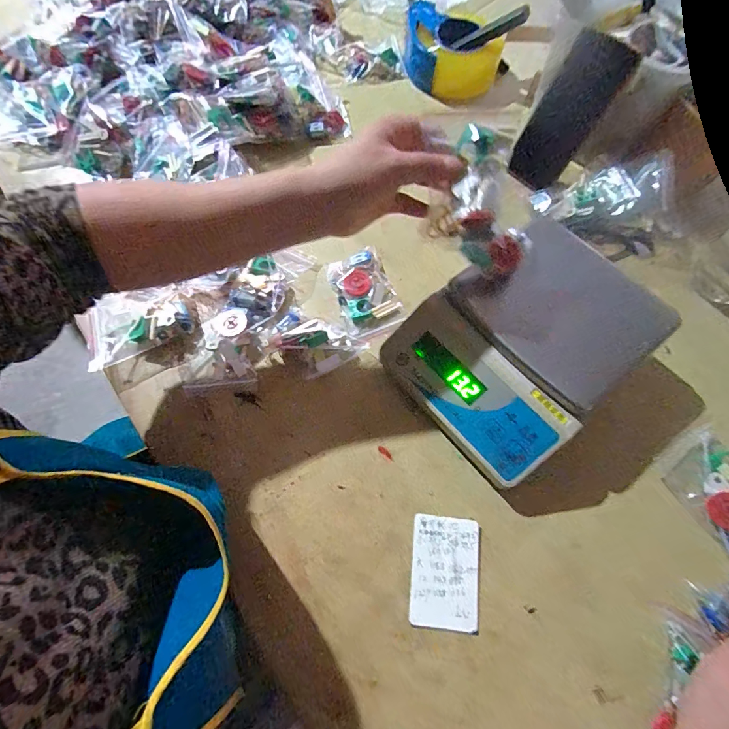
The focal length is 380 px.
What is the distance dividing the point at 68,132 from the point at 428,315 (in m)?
0.573

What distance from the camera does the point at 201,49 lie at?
0.531 meters

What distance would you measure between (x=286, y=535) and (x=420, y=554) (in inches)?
5.00

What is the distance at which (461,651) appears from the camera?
0.325 m

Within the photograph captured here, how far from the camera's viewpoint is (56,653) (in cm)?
17.9

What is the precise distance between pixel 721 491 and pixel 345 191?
0.444 meters

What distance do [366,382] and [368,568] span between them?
180 millimetres

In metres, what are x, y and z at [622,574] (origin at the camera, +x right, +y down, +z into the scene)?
(0.233, 0.190, 0.342)

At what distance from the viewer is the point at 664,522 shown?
0.362m

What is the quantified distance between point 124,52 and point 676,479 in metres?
0.879

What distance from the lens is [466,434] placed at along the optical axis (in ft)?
1.205

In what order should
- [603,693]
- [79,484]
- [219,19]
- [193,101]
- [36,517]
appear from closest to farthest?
[36,517] → [79,484] → [603,693] → [193,101] → [219,19]

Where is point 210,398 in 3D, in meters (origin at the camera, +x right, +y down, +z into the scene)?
(-0.163, 0.036, 0.401)

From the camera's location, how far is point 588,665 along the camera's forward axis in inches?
12.54

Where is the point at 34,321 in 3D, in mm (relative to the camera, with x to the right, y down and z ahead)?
(-227, -30, 262)

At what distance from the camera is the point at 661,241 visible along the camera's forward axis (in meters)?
0.491

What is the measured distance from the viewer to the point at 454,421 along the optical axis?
0.370 m

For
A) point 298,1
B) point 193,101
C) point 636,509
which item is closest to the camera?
point 636,509

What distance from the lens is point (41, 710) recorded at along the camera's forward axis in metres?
0.161

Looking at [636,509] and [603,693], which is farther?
[636,509]

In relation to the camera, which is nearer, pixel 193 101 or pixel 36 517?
pixel 36 517

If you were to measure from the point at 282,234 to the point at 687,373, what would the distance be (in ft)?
1.492

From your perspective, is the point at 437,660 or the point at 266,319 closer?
the point at 437,660
